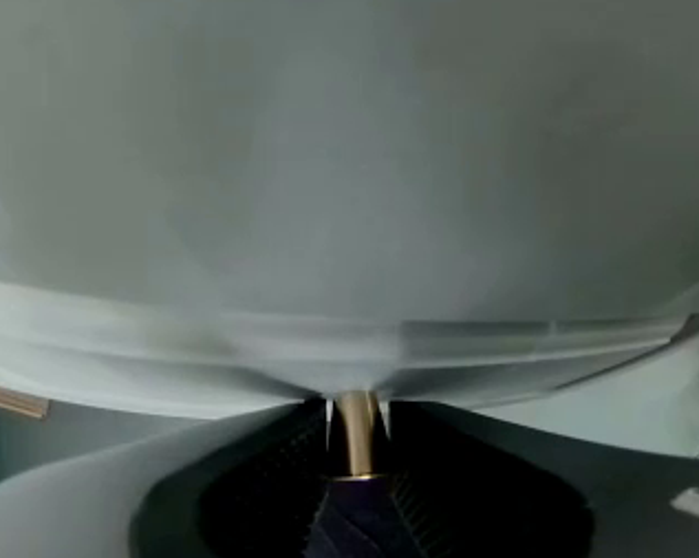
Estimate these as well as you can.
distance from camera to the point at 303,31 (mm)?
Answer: 32mm
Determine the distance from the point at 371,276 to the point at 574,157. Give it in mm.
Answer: 44mm
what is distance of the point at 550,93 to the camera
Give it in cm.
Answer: 4.1cm
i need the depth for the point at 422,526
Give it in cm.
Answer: 8.0cm
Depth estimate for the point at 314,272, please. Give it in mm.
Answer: 61mm
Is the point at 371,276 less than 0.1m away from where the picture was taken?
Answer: yes
